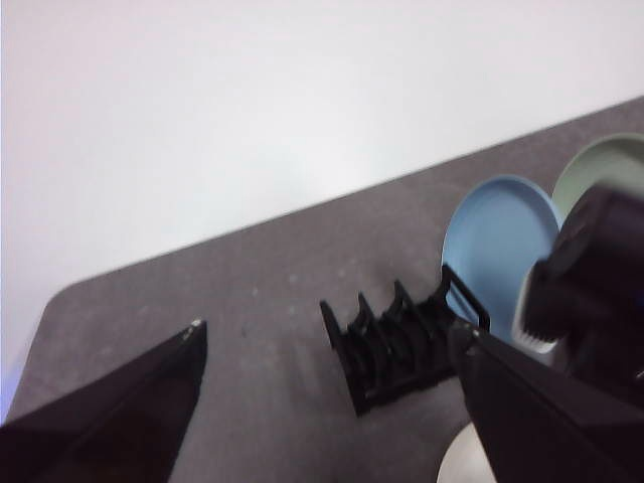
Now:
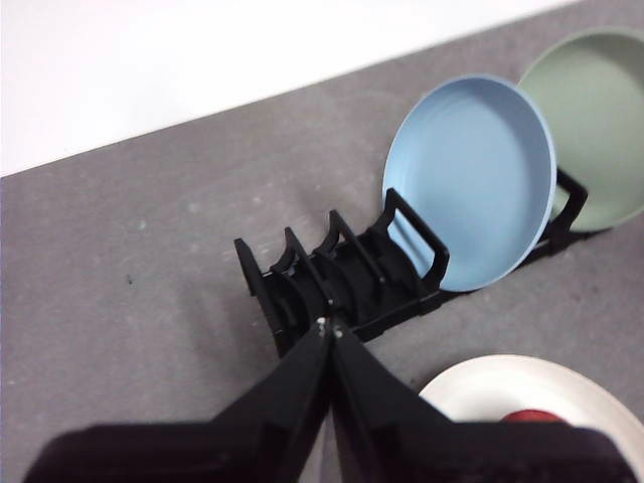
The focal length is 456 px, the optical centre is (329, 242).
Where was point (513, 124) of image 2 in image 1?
[538, 214]
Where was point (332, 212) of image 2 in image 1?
[396, 282]
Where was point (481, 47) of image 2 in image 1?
[545, 141]
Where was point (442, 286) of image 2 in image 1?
hidden
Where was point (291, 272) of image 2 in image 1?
[364, 330]
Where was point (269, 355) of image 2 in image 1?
[343, 397]
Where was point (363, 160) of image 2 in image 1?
[432, 241]
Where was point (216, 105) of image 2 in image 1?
[315, 198]
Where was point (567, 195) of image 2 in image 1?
hidden
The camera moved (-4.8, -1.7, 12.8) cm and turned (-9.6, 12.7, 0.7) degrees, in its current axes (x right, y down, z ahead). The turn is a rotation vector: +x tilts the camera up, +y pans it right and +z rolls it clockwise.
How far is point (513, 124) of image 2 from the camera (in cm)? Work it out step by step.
Same point in image 1: (538, 214)
Lens distortion: small
Without the rotation = (538, 214) rotated by (9.6, -12.7, -0.7) degrees = (428, 139)
Disparity in x = 428 - 513 = -85 px
Pixels from centre = 428 - 329 = 99 px
Depth = (focal length * move right - pixels from centre * move ahead) / disparity = (456 * (-4.8) - 99 * 12.8) / (-85) = (-2188.8 - 1267.2) / (-85) = -3456 / (-85) = 40.7 cm
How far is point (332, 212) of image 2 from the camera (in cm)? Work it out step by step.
Same point in image 1: (396, 282)
Lens distortion: small
Without the rotation = (396, 282) rotated by (9.6, -12.7, -0.7) degrees = (294, 205)
Disparity in x = 294 - 332 = -38 px
Pixels from centre = 294 - 329 = -35 px
Depth = (focal length * move right - pixels from centre * move ahead) / disparity = (456 * (-4.8) - (-35) * 12.8) / (-38) = (-2188.8 - (-448)) / (-38) = -1740.8 / (-38) = 45.8 cm
